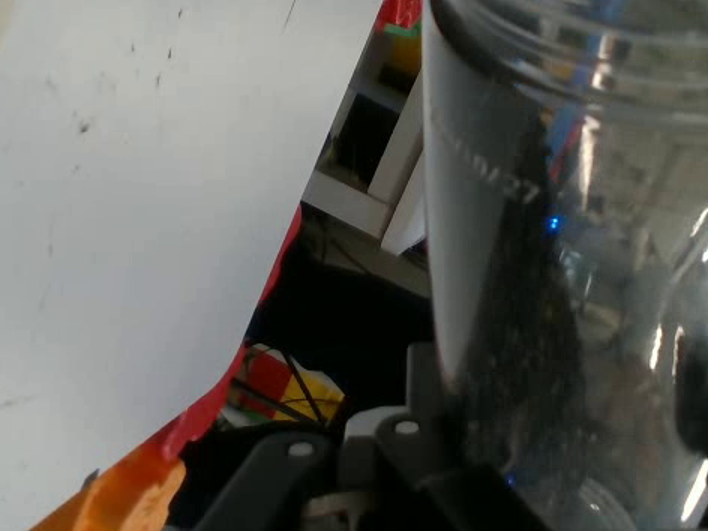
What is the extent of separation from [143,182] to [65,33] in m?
0.115

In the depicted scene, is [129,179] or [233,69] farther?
[233,69]

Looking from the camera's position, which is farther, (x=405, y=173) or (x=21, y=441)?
(x=405, y=173)

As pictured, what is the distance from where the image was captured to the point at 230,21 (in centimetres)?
41.7

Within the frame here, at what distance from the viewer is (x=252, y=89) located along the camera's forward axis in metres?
0.482

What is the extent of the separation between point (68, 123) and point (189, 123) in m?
0.102

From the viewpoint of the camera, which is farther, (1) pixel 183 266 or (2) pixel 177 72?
(1) pixel 183 266

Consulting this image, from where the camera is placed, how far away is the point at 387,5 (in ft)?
2.749

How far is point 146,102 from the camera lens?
14.93 inches

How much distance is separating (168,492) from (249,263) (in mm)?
334

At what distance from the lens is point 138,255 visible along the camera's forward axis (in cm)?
44.7

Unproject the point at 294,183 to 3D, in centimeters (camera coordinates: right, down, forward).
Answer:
(-4.2, -5.8, 63.8)

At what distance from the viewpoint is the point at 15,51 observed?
0.284m

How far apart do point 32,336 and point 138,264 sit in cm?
7.7

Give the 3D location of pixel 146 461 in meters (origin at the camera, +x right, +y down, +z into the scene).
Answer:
(-0.184, 0.174, 0.829)

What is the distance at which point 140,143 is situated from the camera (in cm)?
39.1

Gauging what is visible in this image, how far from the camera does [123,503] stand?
2.774ft
